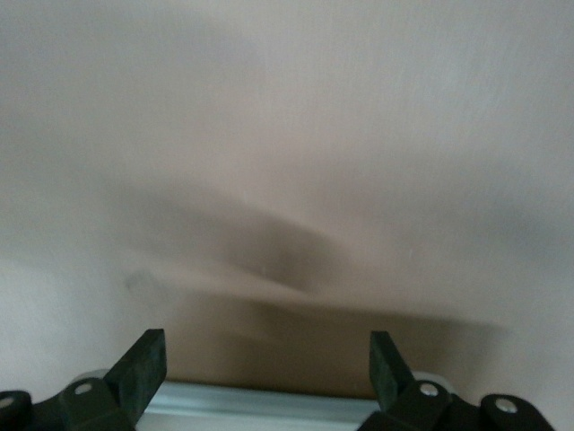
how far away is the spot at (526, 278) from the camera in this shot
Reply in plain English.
The depth of the spot at (526, 278) is 19.2 centimetres.
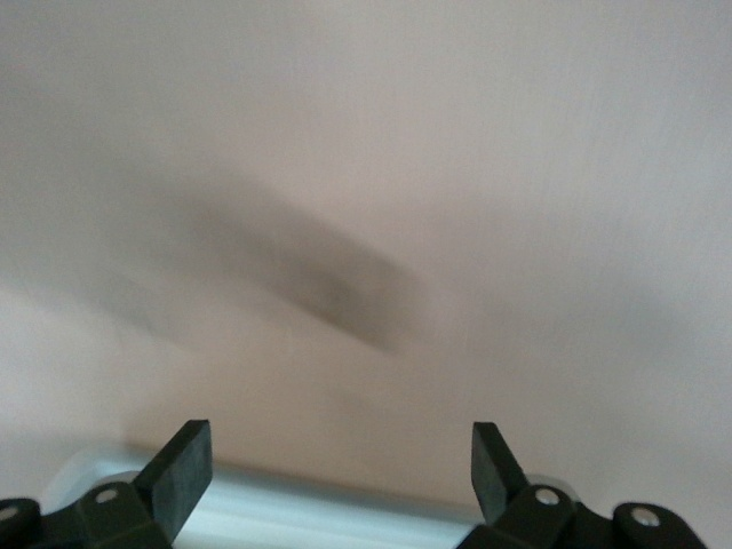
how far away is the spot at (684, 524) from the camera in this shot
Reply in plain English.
The depth of the spot at (684, 524) is 9.6 centimetres.
